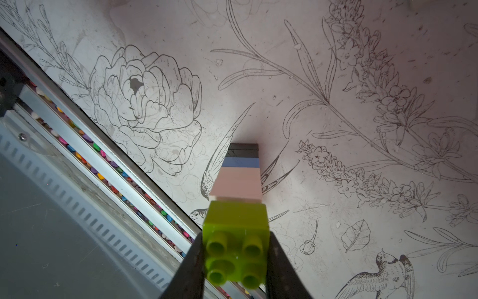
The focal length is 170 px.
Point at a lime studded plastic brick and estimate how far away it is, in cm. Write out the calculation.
Position in the image: (236, 234)
Endpoints: (202, 241), (268, 247)
Size in pixels = sqrt((268 - 202)**2 + (247 - 241)**2) = 66 px
Real size ~ 3.0 cm
Depth = focal length * real size / size in pixels = 170 * 3.0 / 66 = 7.7 cm
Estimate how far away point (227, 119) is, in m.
0.18
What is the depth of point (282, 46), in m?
0.16
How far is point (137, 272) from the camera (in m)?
0.27
